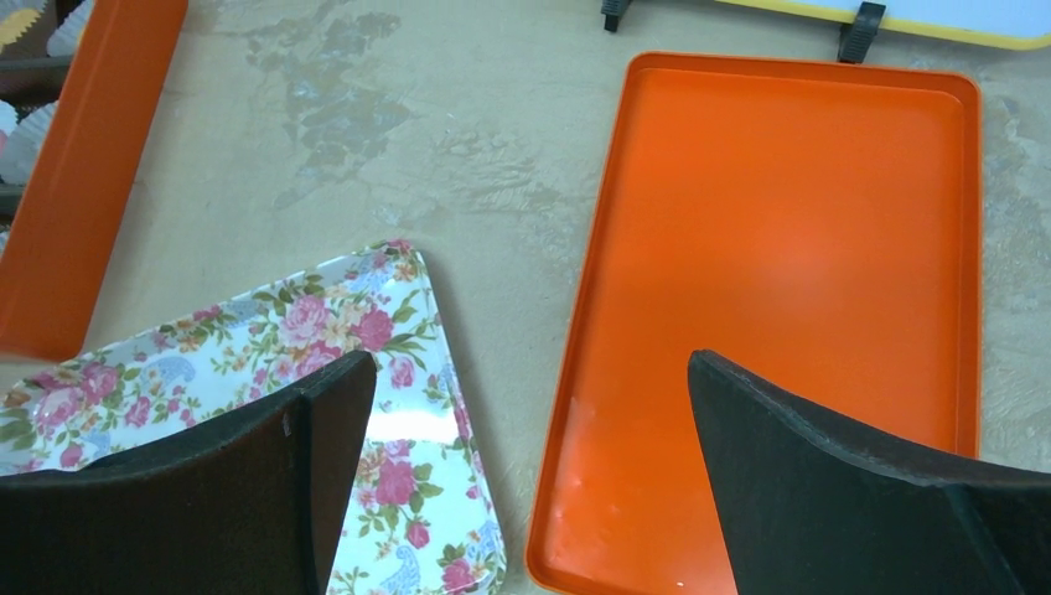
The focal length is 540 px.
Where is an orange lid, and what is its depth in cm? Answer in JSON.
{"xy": [793, 248], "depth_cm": 30.4}
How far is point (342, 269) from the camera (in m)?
0.335
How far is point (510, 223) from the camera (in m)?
0.338
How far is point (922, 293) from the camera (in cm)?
28.6
